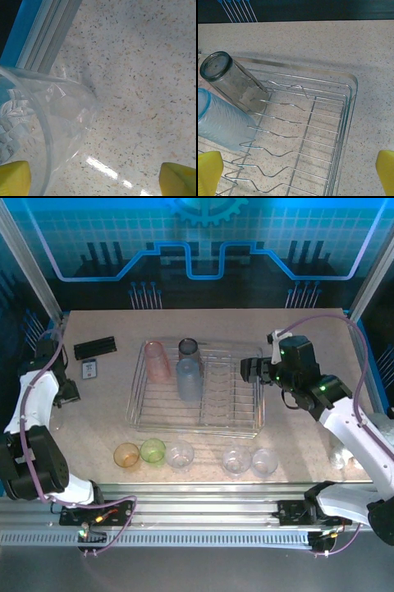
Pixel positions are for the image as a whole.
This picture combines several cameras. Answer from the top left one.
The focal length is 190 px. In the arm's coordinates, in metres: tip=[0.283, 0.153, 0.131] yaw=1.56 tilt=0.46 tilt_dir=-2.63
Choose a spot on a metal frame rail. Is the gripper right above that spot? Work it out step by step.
Metal frame rail: pixel (46, 29)
Where the gripper would land: (120, 125)
Error right in the image ≈ -0.091 m
Error up in the image ≈ 0.113 m
Image right, in the arm's axes = (cos(yaw), sin(yaw)) = (cos(1.56), sin(1.56)) = (0.011, 1.000)
Image up, in the arm's axes = (-sin(yaw), cos(yaw)) = (-1.000, 0.011)
Move = error right × image right + error up × image up = -0.091 × (0.011, 1.000) + 0.113 × (-1.000, 0.011) = (-0.114, -0.090) m
Target = tip + move = (0.283, 0.153) + (-0.114, -0.090) = (0.169, 0.063) m
Distance to move = √((-0.114)² + (-0.090)²) = 0.145 m
Lined up (within 0.02 m)? 0.145 ≥ 0.02, so no
